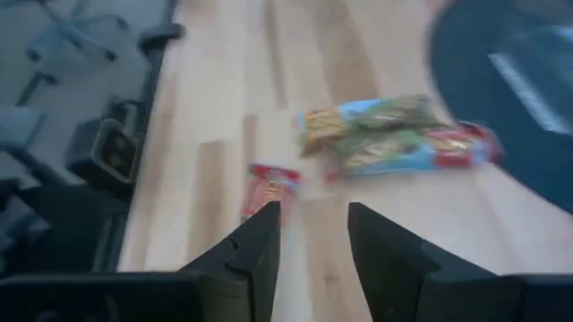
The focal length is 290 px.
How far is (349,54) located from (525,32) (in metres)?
0.176

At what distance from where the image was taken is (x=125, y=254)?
225mm

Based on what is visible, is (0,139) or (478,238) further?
(0,139)

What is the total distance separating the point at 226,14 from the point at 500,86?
0.344 meters

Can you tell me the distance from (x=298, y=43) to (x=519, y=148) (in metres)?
0.244

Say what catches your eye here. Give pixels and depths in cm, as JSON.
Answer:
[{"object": "red bar", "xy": [268, 190], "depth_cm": 22.1}]

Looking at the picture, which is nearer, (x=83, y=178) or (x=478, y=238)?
(x=478, y=238)

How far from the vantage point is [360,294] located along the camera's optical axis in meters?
0.186

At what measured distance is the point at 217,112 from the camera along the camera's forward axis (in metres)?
0.299

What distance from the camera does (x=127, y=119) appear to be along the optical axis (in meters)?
0.289

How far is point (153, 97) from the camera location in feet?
1.076

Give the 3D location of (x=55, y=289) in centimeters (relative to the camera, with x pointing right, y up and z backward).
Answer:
(-2.9, -1.6, -3.6)

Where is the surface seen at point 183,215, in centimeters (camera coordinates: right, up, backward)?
(-8.5, -4.2, -23.7)

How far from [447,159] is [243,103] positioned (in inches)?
7.61

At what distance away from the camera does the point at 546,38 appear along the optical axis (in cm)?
28.4

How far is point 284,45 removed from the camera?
346 millimetres

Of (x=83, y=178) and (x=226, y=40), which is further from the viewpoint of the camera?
(x=226, y=40)

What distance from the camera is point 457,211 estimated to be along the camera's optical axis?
0.206 metres
